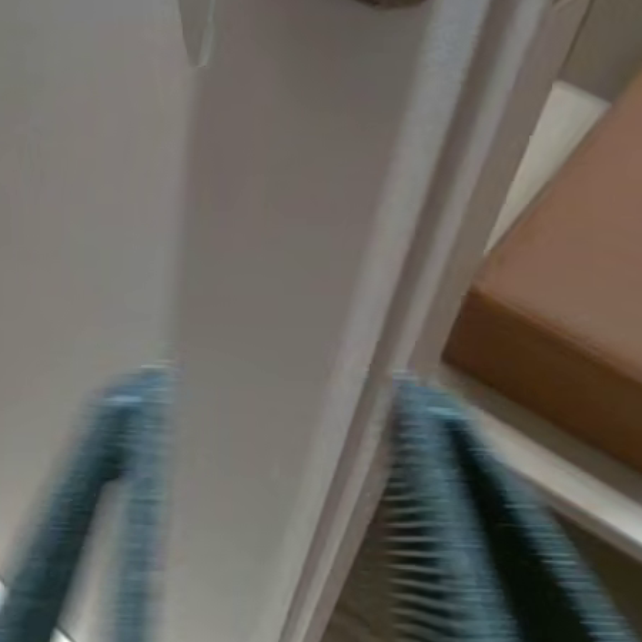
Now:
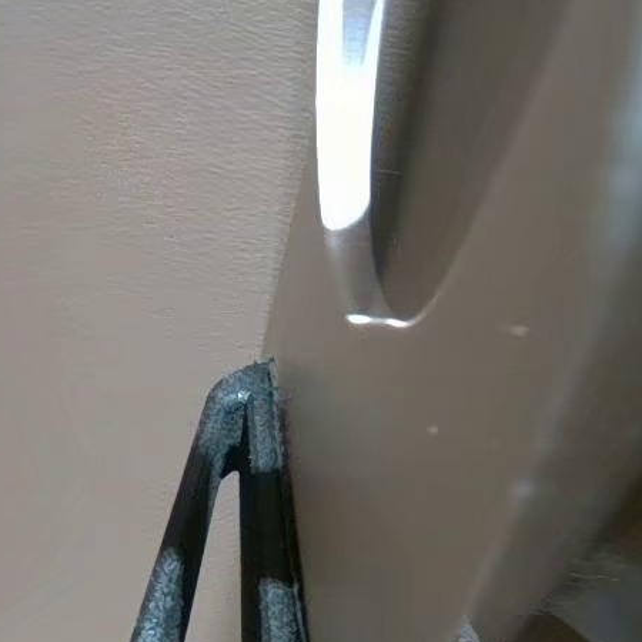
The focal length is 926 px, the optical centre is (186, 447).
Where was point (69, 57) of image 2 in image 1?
out of view
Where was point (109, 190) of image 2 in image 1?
out of view
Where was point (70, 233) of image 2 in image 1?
out of view
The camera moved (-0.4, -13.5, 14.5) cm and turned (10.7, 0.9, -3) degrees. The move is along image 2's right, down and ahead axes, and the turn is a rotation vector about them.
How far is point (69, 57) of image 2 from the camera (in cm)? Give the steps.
Match in image 1: out of view, so can't triangulate
Depth: about 17.5 cm
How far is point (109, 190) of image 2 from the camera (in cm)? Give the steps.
Match in image 1: out of view, so can't triangulate
Depth: about 18.5 cm
